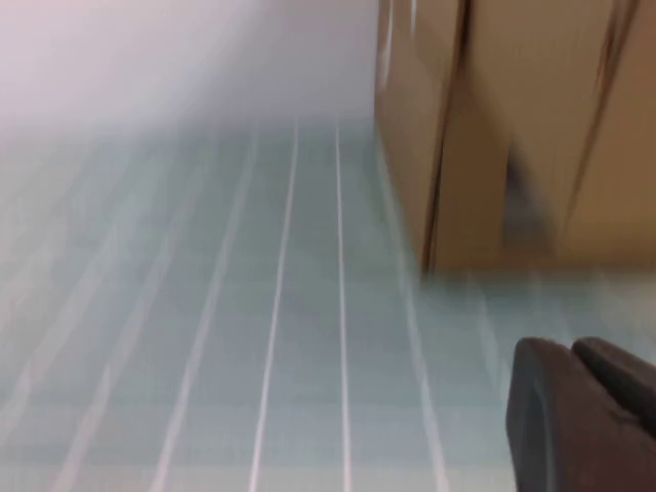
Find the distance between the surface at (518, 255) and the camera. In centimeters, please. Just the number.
42.7

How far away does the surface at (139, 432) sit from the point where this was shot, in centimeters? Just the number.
32.0

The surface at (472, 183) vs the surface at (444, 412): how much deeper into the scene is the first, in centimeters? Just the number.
7.3

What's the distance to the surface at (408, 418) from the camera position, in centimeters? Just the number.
32.2

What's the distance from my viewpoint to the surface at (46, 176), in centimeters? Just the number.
59.1

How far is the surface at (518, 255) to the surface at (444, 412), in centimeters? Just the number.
14.7

